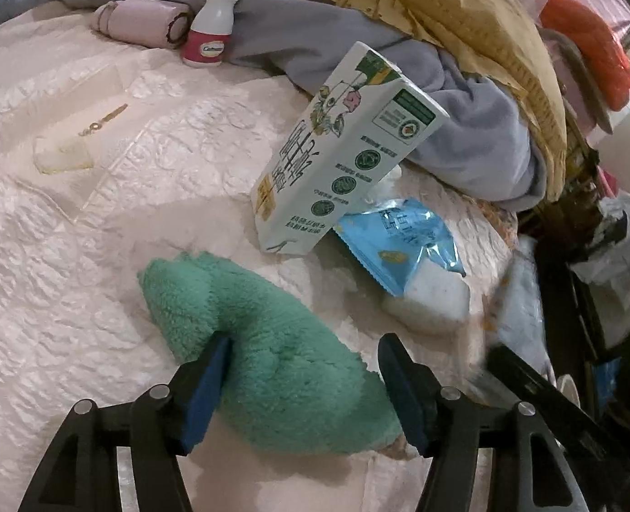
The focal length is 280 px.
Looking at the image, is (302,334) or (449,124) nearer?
(302,334)

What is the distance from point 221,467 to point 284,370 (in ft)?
0.183

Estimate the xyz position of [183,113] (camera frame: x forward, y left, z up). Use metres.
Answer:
(0.192, 0.107, 0.119)

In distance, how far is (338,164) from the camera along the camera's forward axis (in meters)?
0.116

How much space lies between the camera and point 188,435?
0.194 feet

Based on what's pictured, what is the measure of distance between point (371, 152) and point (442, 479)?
11.5 cm

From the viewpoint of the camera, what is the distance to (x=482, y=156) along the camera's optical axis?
0.233 metres

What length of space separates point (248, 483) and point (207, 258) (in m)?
0.107

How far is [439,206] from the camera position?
0.286 m

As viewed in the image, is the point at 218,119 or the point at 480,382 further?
the point at 218,119

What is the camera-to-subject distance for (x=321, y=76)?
0.823 feet

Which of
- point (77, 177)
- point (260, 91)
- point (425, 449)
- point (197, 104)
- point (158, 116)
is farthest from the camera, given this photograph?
point (260, 91)

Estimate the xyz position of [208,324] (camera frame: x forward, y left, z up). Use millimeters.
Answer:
(106, 43, -28)

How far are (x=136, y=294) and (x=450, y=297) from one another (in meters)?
0.178

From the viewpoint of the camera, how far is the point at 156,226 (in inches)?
5.50

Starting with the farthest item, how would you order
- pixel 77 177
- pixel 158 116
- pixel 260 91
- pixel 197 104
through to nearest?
pixel 260 91, pixel 197 104, pixel 158 116, pixel 77 177

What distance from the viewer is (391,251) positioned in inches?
6.99

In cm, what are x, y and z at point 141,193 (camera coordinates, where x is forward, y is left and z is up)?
(14.4, 10.5, 3.9)

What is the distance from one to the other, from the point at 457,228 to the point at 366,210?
14.6cm

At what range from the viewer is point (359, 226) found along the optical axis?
7.42 inches

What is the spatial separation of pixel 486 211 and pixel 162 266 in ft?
1.217

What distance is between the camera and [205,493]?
0.079 metres
